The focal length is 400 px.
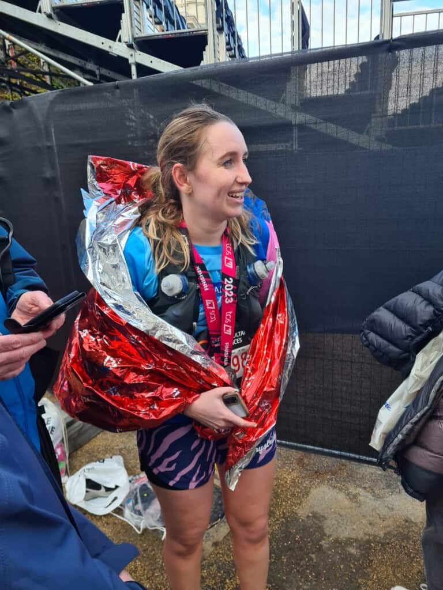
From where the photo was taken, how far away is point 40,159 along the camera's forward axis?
2.92m

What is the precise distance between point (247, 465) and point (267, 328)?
1.80 ft

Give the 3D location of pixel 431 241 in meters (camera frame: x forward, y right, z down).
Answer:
(2.14, 1.12, -0.28)

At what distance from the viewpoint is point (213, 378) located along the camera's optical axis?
145 cm

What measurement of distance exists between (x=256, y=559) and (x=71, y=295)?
1.33 m

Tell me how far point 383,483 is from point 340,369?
2.49ft

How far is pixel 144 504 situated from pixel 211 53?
495cm

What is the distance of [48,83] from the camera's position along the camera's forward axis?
296 inches

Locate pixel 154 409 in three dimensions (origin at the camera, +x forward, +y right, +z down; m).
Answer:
(1.42, -0.24, 0.40)

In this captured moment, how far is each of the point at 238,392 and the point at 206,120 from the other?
1011mm

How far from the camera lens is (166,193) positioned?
5.38ft

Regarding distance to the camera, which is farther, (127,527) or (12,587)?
(127,527)

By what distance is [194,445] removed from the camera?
1.54 meters

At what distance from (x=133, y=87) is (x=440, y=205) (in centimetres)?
193

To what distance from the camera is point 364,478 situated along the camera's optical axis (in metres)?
2.58

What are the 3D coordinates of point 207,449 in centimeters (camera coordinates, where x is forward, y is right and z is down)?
(158, -5, 61)

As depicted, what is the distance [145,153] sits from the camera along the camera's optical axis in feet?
8.54

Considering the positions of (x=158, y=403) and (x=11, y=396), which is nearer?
(x=11, y=396)

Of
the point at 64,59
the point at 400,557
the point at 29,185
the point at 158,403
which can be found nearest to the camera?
the point at 158,403

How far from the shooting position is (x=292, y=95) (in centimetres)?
222

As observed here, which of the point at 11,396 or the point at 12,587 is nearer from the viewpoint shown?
the point at 12,587

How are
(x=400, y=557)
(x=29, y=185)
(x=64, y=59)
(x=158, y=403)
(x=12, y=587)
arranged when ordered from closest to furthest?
1. (x=12, y=587)
2. (x=158, y=403)
3. (x=400, y=557)
4. (x=29, y=185)
5. (x=64, y=59)

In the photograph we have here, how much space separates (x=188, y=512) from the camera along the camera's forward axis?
1533 millimetres
